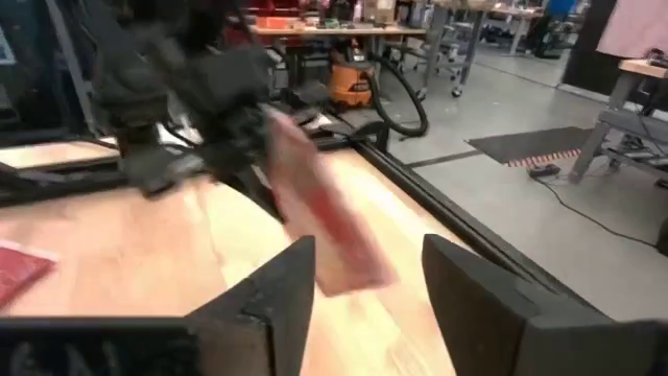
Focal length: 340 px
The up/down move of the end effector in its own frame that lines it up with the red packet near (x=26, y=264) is 13.6 cm down.
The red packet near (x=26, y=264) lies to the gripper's left.
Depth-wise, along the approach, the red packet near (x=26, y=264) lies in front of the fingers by 19.8 cm.
